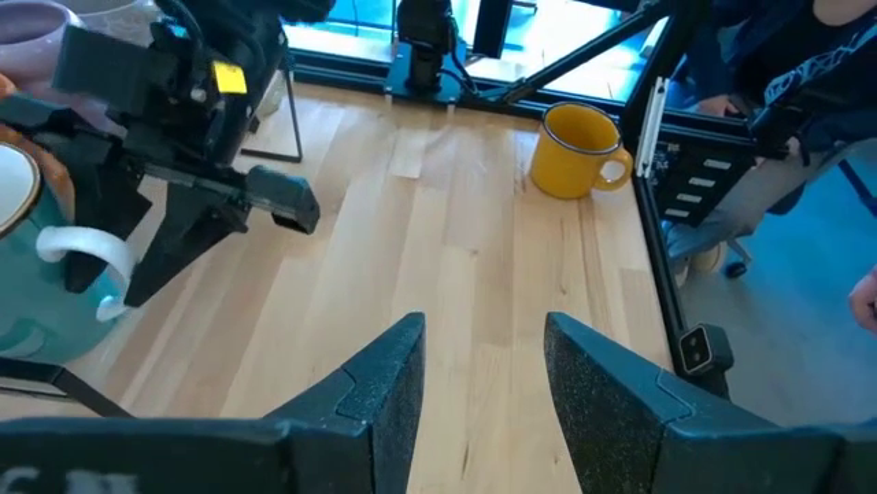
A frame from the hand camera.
Q: Find the true width of the yellow mug.
A: Approximately 12.3 centimetres.
Q: the depth at the yellow mug?
A: Approximately 66.0 centimetres.
